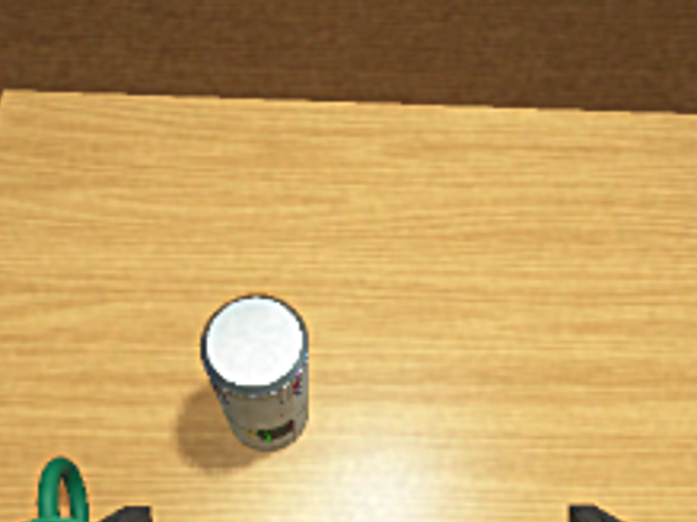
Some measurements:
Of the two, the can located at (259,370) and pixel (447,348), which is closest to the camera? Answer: the can located at (259,370)
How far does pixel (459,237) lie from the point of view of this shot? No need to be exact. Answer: approx. 0.50 m
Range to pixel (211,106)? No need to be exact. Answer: approx. 0.55 m
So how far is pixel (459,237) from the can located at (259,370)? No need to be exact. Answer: approx. 0.25 m
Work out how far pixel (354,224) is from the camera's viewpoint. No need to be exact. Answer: approx. 0.50 m
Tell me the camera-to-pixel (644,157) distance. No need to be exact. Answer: approx. 0.55 m
